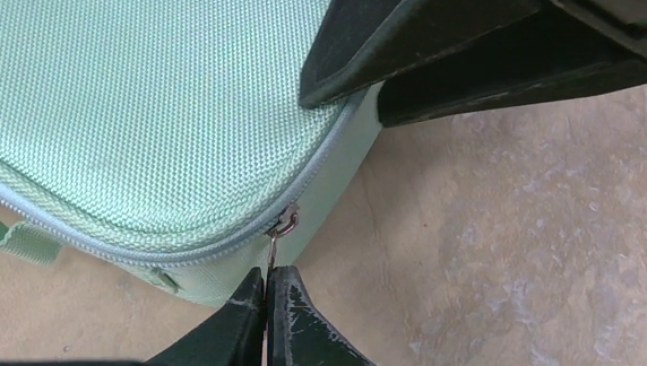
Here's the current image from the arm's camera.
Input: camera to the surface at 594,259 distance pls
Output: 218 millimetres
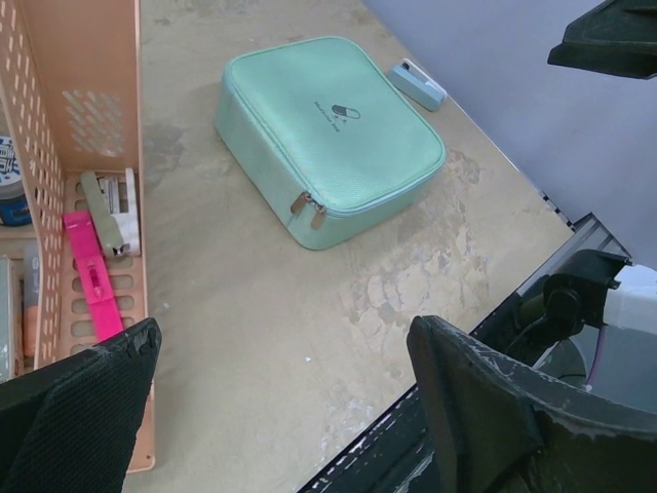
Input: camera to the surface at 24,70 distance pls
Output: 320 millimetres
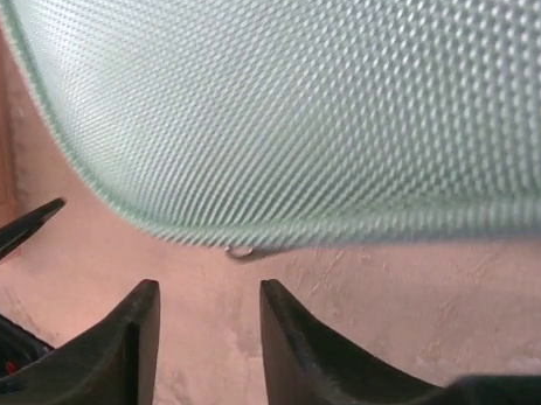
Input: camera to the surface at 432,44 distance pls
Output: 77 millimetres
